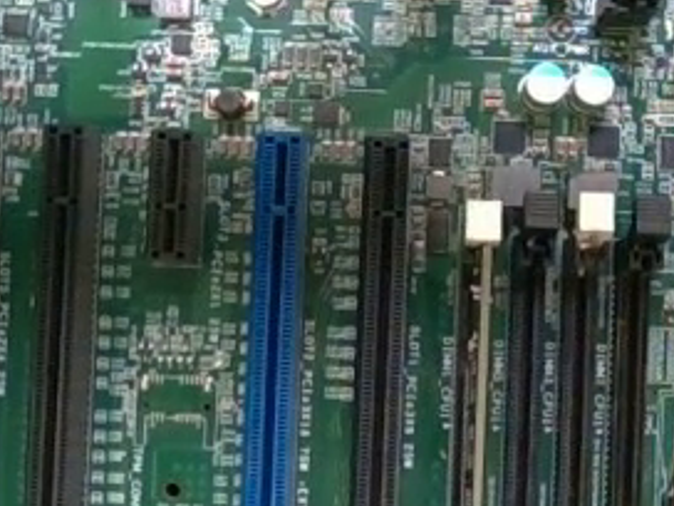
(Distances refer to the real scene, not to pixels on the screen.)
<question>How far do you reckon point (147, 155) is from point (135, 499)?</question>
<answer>0.068 m</answer>
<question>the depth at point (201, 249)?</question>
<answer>0.195 m</answer>
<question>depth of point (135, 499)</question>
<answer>0.193 m</answer>
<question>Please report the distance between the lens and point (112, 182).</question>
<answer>0.198 m</answer>
